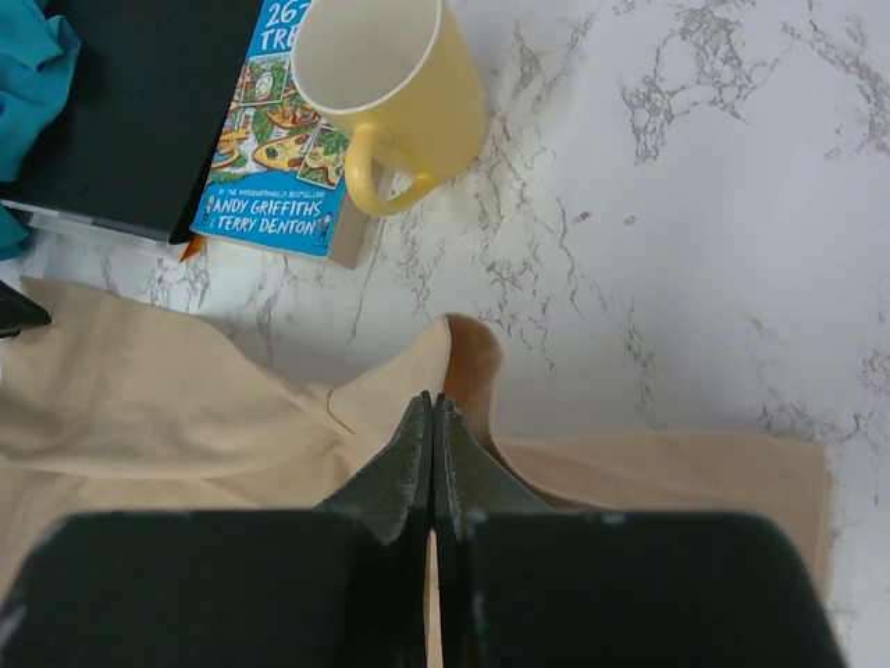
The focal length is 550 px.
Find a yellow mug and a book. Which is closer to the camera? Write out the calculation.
Yellow mug: at (384, 68), depth ≈ 30.3 cm
Book: at (273, 194), depth ≈ 35.9 cm
Compare the depths: 30.3 < 35.9
Closer to the camera: yellow mug
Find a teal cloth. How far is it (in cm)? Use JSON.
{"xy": [38, 48], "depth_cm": 45.6}
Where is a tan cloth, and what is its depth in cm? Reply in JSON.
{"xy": [134, 407], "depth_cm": 40.6}
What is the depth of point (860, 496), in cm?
23.7
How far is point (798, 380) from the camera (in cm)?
25.3
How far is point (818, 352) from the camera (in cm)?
25.2
